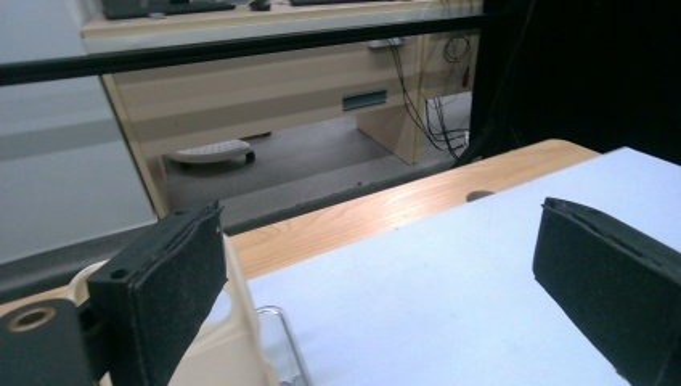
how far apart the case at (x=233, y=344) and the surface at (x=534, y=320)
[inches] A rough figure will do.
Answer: Approx. 9 inches
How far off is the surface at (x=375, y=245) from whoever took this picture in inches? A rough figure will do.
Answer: Approx. 14 inches
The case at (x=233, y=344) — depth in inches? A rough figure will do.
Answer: Approx. 10 inches
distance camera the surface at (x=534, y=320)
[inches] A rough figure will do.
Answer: Approx. 11 inches
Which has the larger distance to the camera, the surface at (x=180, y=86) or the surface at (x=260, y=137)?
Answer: The surface at (x=260, y=137)
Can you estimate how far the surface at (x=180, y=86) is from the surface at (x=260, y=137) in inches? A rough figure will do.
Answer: Approx. 37 inches
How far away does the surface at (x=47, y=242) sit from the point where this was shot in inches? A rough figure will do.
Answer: Approx. 46 inches
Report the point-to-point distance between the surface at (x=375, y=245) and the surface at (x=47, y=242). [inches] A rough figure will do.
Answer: Approx. 53 inches
